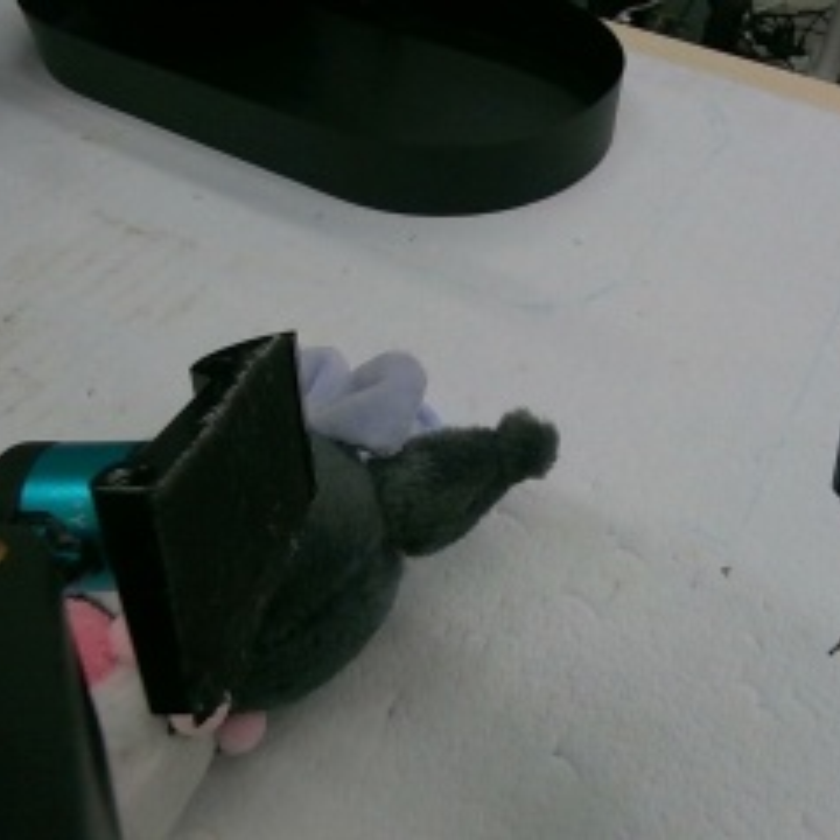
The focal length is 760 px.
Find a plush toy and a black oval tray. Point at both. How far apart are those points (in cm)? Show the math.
Plush toy: at (414, 477), depth ≈ 15.2 cm
Black oval tray: at (428, 106), depth ≈ 34.3 cm
Offset in the image plane ≈ 15.4 cm
Depth offset = 34.3 - 15.2 = 19.1 cm
Total distance = √(offset in the image plane² + depth offset²) = √(15.4² + 19.1²) = 24.5 cm
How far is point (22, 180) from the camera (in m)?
0.295
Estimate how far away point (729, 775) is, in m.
0.162
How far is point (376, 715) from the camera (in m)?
0.167
